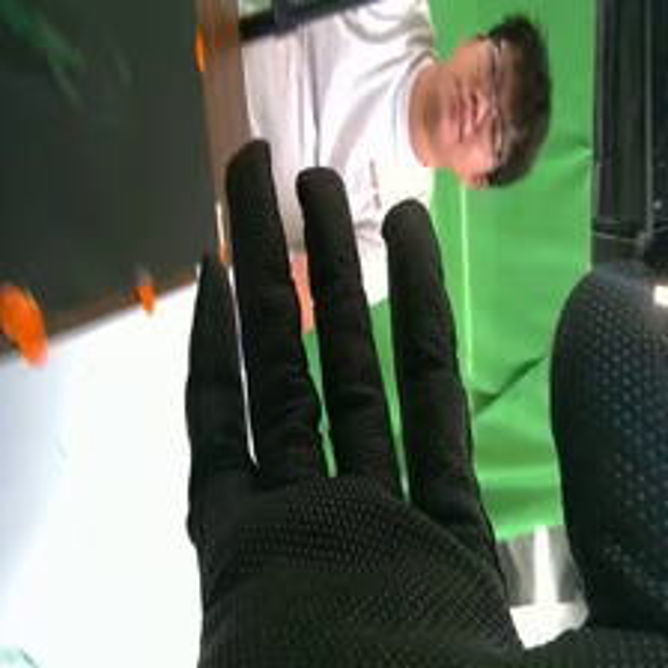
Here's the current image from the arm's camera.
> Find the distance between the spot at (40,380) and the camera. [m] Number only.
0.158
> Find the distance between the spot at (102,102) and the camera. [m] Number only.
0.206
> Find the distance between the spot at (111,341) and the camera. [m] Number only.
0.202
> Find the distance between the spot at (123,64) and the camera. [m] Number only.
0.227
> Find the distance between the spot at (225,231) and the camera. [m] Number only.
0.362
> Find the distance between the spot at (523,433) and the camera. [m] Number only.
1.514
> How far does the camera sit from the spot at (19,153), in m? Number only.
0.156
